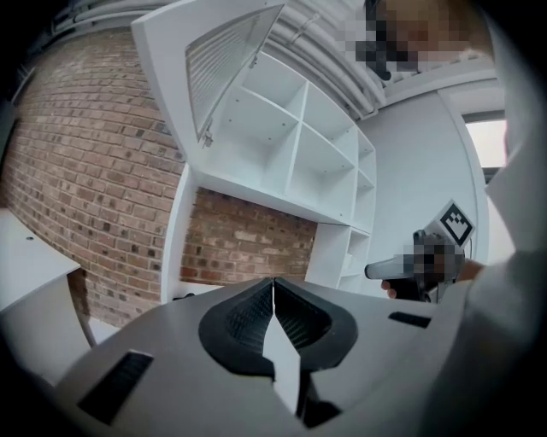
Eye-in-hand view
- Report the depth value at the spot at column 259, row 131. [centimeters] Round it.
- Around 54 cm
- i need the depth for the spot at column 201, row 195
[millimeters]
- Around 555 mm
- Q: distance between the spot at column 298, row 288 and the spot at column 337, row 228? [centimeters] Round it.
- Around 67 cm
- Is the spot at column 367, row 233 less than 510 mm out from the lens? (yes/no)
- No
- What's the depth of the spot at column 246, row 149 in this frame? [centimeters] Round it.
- Around 57 cm
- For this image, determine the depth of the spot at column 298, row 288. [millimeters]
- Around 83 mm
